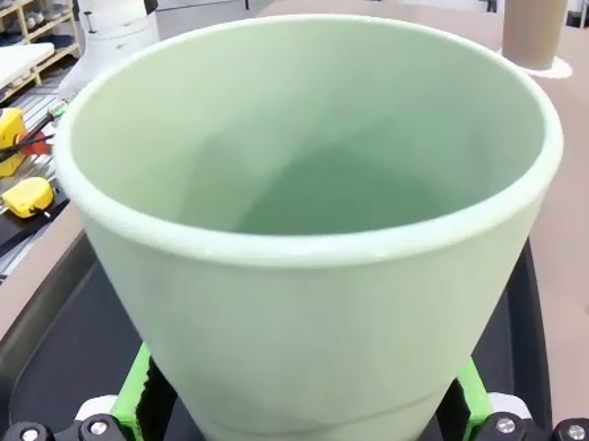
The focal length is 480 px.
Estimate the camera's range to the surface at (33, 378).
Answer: It's roughly 214 mm from the lens.
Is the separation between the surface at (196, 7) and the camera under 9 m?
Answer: Yep
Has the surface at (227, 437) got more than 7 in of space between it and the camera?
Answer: Nope
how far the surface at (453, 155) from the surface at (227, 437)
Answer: About 79 mm apart.
